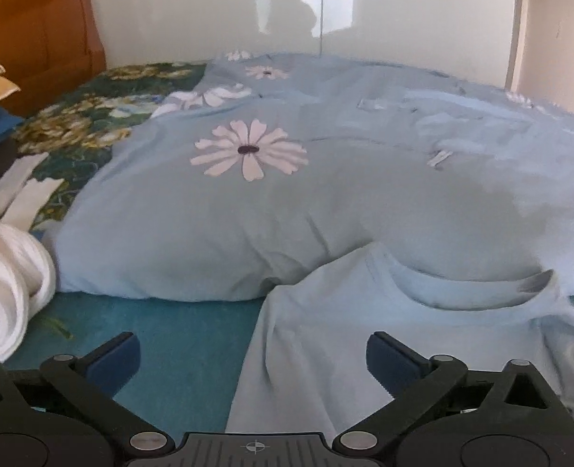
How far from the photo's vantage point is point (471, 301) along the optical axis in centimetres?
27.3

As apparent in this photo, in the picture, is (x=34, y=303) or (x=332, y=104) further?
(x=332, y=104)

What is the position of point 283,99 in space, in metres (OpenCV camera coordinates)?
(-0.003, -0.223, 0.561)

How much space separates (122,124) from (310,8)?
1153 millimetres

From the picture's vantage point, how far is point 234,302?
0.939ft

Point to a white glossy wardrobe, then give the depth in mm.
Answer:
(306, 1), 1354 mm

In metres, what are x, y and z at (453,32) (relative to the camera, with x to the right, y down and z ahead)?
(0.850, -1.009, 1.429)

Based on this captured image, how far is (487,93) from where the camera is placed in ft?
3.096

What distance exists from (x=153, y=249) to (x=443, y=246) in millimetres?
240

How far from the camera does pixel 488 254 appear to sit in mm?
280

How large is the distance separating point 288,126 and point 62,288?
33.5 cm

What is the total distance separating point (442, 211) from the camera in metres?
0.299

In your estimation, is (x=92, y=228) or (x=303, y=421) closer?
(x=303, y=421)

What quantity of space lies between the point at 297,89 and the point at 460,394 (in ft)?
2.388

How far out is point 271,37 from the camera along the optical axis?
1.441 meters

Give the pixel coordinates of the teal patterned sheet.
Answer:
(163, 343)

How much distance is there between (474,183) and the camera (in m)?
0.361

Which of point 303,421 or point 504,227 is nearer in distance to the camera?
point 303,421

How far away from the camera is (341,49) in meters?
1.494
